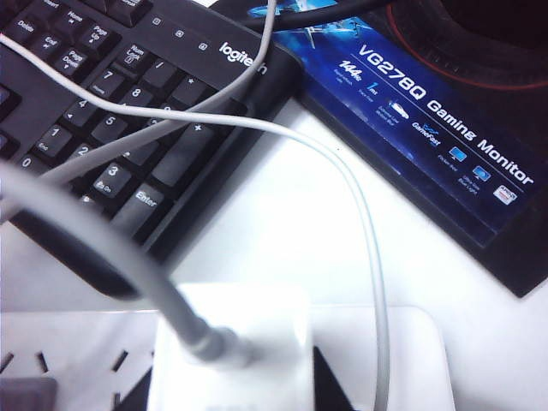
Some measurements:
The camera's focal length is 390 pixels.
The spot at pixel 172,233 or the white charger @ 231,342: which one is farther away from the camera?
The spot at pixel 172,233
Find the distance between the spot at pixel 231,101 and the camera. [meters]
0.191 metres
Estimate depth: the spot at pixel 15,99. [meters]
0.199 metres
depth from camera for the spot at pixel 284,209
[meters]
0.197 metres
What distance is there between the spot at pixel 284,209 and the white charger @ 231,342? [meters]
0.127 metres
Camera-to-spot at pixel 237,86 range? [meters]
0.184 metres
